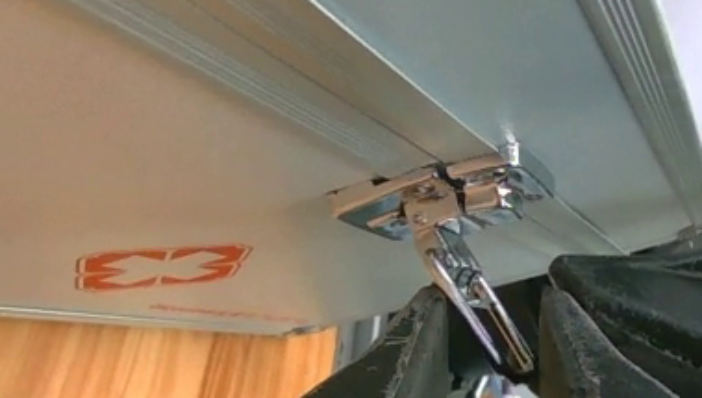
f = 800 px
Find the distance between the chrome latch at (443, 204) and the camera. (in millimetres)
145 mm

Please identify which of pixel (36, 221) and pixel (191, 287) is nearest the camera.
pixel (36, 221)

Checking: how far is pixel (680, 306) from my camera right now, in millimetres?
148 mm

